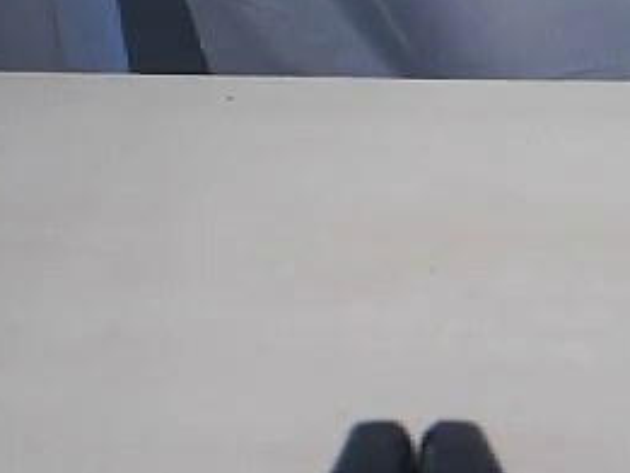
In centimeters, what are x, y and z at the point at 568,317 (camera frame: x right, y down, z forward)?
(10.3, 3.3, 47.9)

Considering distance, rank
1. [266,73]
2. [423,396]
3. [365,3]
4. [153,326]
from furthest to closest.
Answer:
[266,73], [365,3], [153,326], [423,396]

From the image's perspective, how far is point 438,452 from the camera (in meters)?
0.108

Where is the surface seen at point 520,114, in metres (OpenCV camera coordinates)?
(0.113, -0.067, 0.647)

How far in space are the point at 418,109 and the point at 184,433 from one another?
28.7 centimetres

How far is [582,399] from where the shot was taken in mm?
434

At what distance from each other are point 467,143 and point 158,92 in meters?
0.195

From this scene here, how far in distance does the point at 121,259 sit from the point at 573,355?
209 millimetres

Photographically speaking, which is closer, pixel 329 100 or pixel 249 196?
pixel 249 196

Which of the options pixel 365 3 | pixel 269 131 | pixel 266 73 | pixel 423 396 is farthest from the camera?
pixel 266 73

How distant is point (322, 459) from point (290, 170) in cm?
22.3

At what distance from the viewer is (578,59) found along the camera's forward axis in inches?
33.63

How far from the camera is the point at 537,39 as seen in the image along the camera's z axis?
0.858 meters

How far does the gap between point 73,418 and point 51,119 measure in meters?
0.276

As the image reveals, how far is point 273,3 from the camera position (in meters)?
0.959

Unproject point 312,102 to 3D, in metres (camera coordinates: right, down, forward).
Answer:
(-0.001, -0.077, 0.682)

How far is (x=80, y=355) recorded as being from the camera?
0.483 metres

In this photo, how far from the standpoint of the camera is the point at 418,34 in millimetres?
905

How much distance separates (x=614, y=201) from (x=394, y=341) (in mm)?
150

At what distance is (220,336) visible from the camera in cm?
48.7

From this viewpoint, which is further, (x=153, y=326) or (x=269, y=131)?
(x=269, y=131)

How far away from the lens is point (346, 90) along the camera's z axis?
69.2 cm
